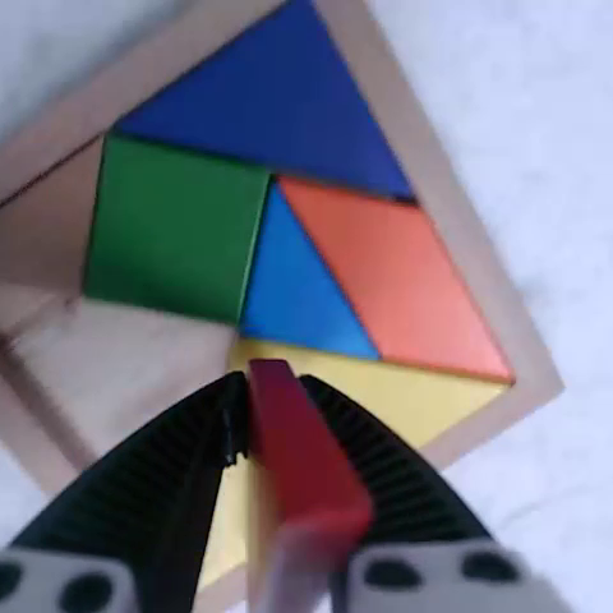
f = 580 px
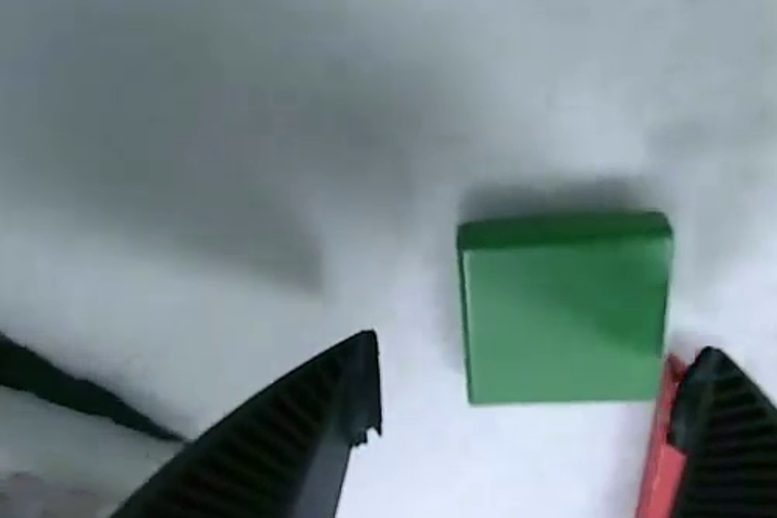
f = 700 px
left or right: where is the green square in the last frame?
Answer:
right
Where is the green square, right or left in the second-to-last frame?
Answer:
left
